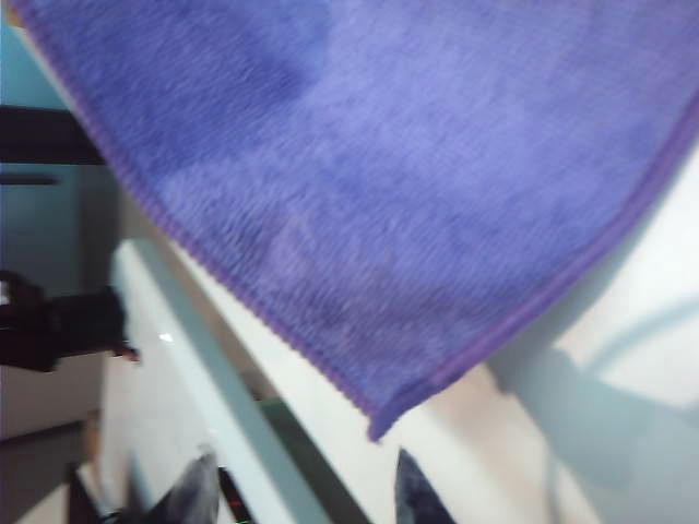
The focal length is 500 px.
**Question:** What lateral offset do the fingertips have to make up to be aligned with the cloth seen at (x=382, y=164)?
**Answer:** right by 0.015 m

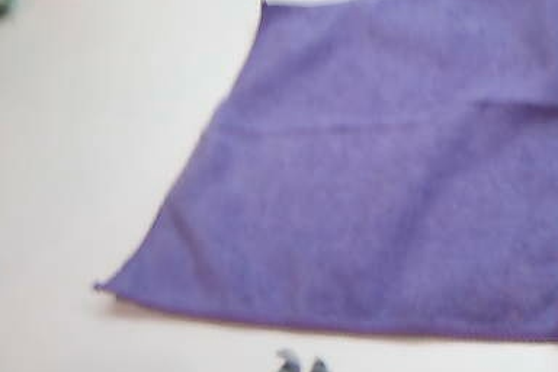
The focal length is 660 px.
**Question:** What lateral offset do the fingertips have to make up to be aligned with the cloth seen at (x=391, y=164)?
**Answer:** right by 0.018 m

